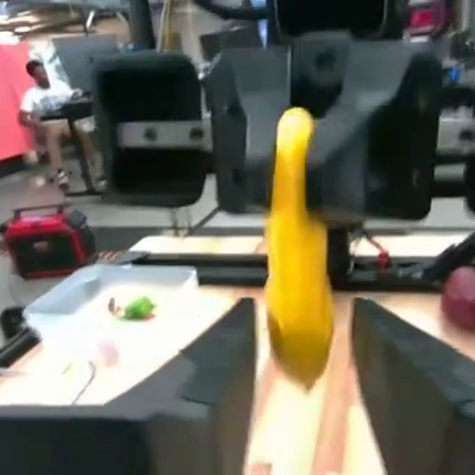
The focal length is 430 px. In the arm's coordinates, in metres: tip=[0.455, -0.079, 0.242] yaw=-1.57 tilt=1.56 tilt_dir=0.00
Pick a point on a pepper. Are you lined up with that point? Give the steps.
Pepper: pixel (294, 251)
Spot straight below the gripper: (305, 316)
Error right in the image ≈ -0.002 m
Error up in the image ≈ -0.005 m (measured parallel to the ground, though from here the point appears above the landing spot)
Image right, in the arm's axes = (cos(yaw), sin(yaw)) = (cos(-1.57), sin(-1.57)) = (0.001, -1.000)
Image up, in the arm's axes = (-sin(yaw), cos(yaw)) = (1.000, 0.001)
Move = error right × image right + error up × image up = -0.002 × (0.001, -1.000) + (-0.005) × (1.000, 0.001) = (-0.005, 0.002) m
Goal = tip + move = (0.455, -0.079) + (-0.005, 0.002) = (0.450, -0.077) m
Length of the move = √((-0.005)² + 0.002²) = 0.005 m
Lined up (within 0.02 m)? 0.005 < 0.02, so yes
